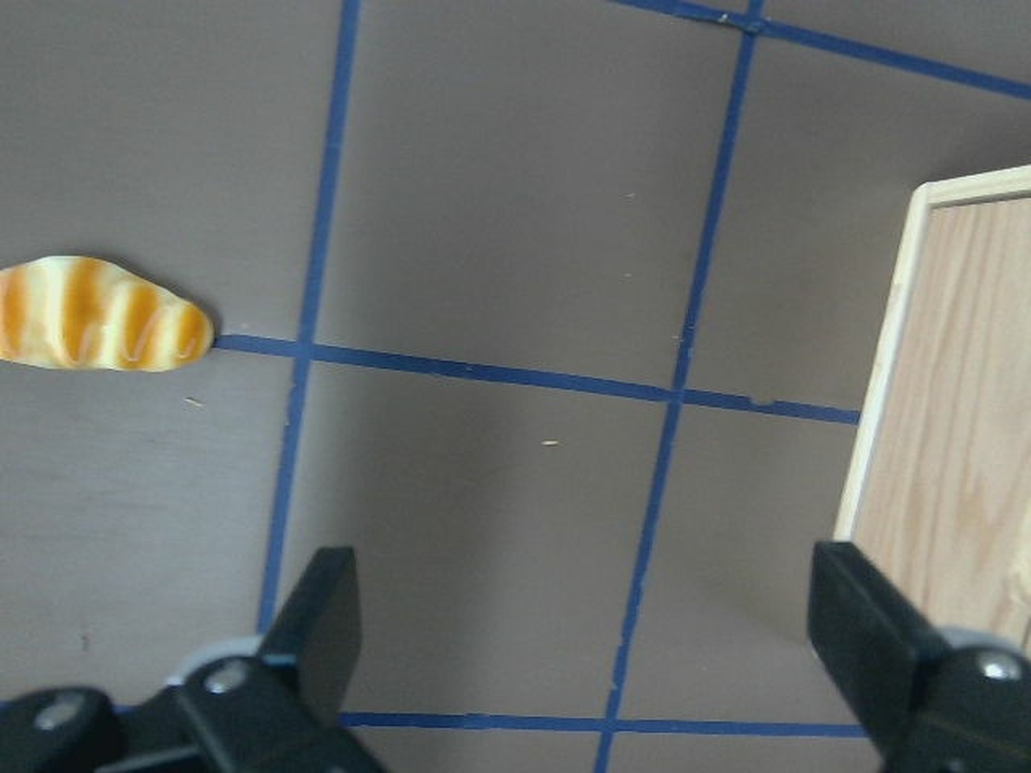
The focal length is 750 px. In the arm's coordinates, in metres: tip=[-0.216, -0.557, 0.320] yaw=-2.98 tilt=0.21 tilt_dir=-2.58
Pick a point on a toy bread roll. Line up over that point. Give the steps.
Toy bread roll: pixel (76, 313)
Going straight down, the gripper lands at: (460, 386)
Gap right in the picture: about -0.201 m
Gap up in the picture: about 0.050 m
Picture right, in the arm's axes = (cos(yaw), sin(yaw)) = (cos(-2.98), sin(-2.98)) = (-0.987, -0.161)
Picture up, in the arm's axes = (-sin(yaw), cos(yaw)) = (0.161, -0.987)
Move = gap right * picture right + gap up * picture up = -0.201 * (-0.987, -0.161) + 0.050 * (0.161, -0.987) = (0.206, -0.017) m
Goal = tip + move = (-0.216, -0.557) + (0.206, -0.017) = (-0.010, -0.574) m
Distance to move = sqrt(0.206^2 + (-0.017)^2) = 0.207 m
Lined up before the move (within 0.02 m)? 0.207 >= 0.02, so no
